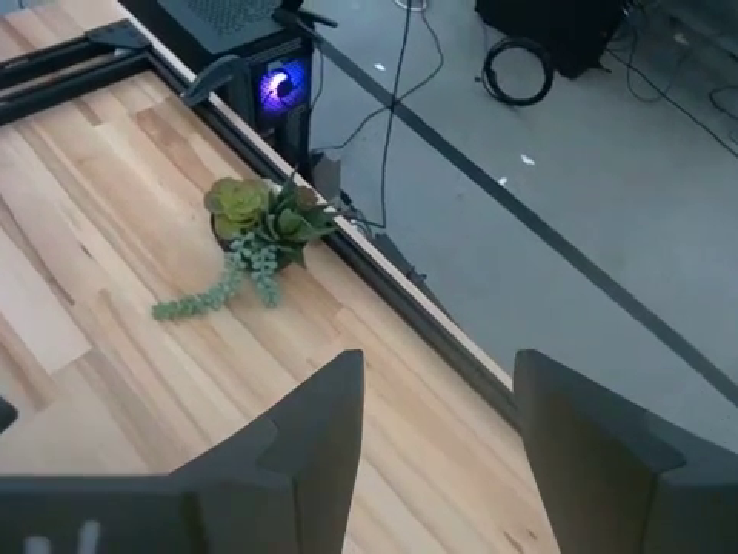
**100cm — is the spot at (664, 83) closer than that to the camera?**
nope

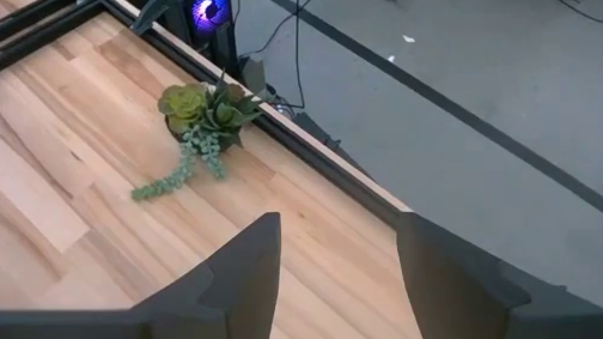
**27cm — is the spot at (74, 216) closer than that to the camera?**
nope

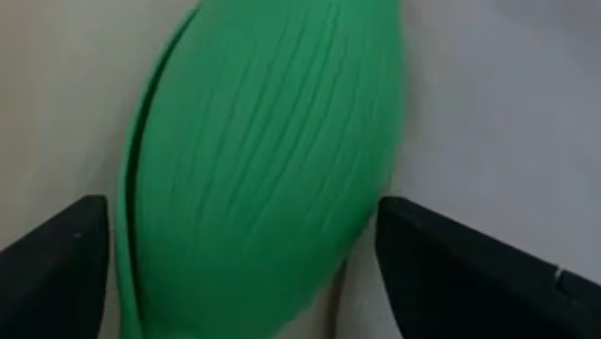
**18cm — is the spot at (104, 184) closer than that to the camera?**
yep

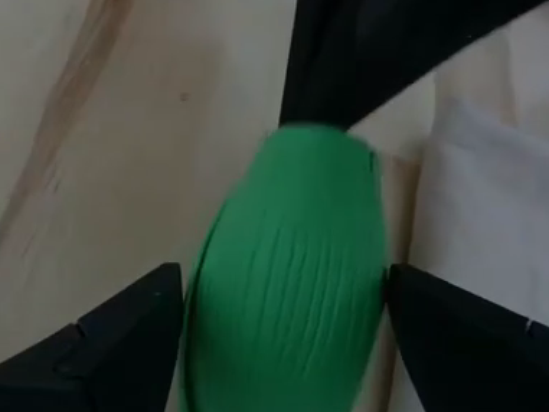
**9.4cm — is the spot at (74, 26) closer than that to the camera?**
nope

